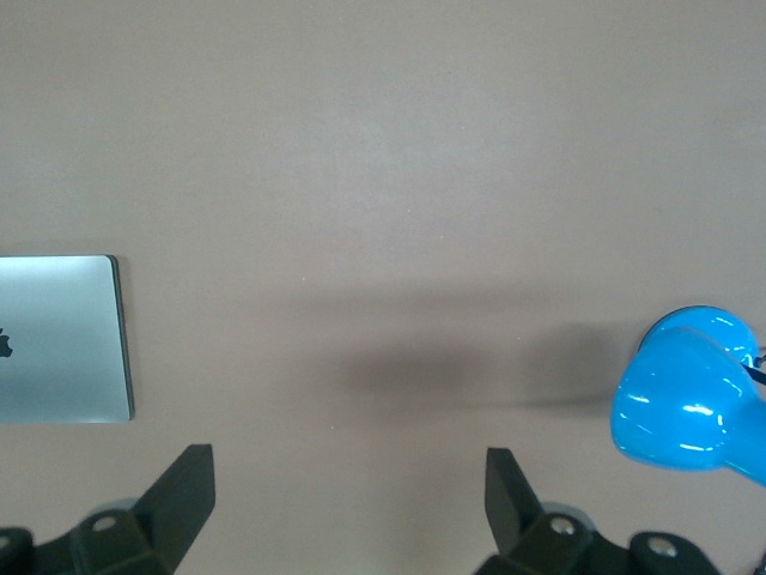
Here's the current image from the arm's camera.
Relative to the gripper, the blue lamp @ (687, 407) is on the right.
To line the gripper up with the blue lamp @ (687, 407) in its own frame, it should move 0.23m to the right and 0.04m down.
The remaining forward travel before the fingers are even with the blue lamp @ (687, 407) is 0.16m.
